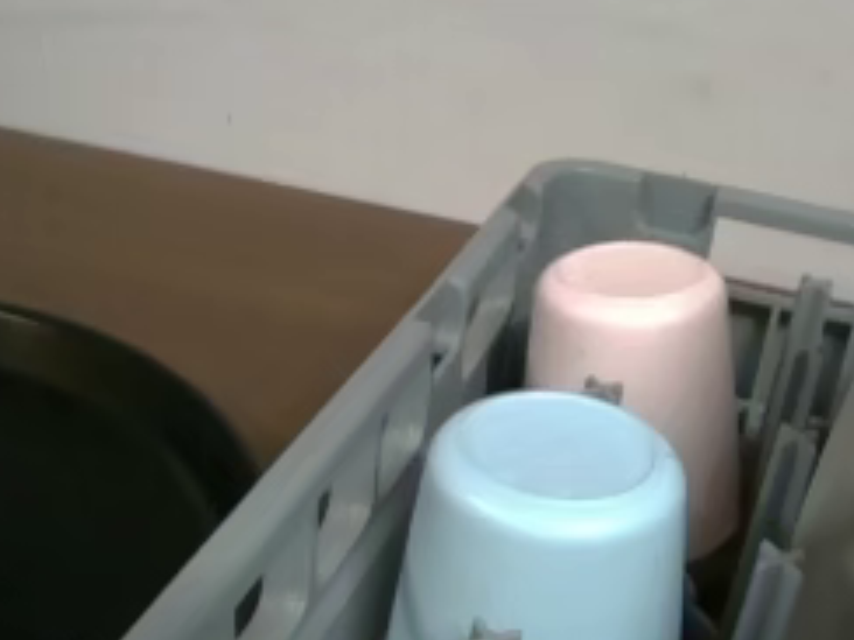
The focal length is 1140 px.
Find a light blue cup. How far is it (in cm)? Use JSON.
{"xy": [551, 498], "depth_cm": 23.2}
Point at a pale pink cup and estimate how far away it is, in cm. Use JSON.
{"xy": [631, 299], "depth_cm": 32.7}
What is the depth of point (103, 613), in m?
0.339
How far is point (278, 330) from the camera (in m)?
0.515
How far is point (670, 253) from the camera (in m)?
0.351
